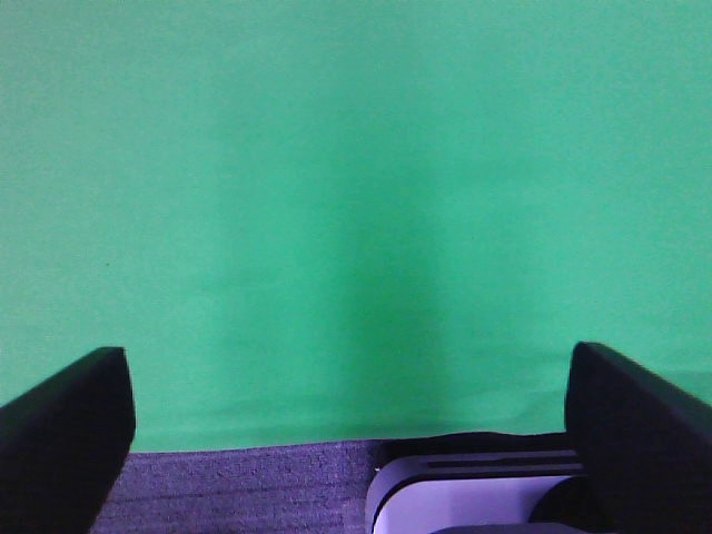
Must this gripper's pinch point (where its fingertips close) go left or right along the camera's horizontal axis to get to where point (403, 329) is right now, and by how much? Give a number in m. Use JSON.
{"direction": "right", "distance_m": 0.026}

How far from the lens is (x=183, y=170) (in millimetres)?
289

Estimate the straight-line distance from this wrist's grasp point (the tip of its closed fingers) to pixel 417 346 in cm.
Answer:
17.1

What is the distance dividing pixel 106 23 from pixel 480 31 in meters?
0.199

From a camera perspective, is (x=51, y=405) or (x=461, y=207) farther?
(x=461, y=207)

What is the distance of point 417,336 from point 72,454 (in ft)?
0.684

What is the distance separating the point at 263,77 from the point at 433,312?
6.07 inches

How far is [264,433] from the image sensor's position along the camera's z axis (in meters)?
0.281

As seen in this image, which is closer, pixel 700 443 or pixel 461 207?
pixel 700 443

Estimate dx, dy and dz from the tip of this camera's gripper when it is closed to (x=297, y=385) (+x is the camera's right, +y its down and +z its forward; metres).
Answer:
(-0.029, 0.042, 0.162)

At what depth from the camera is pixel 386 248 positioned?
0.290 meters

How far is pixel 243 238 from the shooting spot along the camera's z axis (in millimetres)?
288

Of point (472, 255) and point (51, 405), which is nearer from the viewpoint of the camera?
point (51, 405)

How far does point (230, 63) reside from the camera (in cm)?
29.4

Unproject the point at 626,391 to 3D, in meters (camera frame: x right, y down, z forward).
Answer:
(0.049, 0.027, 0.099)

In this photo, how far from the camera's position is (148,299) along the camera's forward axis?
284mm

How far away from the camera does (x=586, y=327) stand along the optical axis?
291mm

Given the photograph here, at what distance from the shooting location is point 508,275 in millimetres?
292

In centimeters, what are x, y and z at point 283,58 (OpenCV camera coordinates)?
(-3.8, -9.9, 29.5)

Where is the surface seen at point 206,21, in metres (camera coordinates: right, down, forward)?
(-0.078, -0.118, 0.294)

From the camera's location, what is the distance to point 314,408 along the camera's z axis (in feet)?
0.927

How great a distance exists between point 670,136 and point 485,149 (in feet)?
0.331

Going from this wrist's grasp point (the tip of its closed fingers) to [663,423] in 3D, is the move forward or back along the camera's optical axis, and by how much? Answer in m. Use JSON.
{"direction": "back", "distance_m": 0.031}

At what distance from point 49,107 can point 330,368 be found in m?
0.200

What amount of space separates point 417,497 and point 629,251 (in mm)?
170
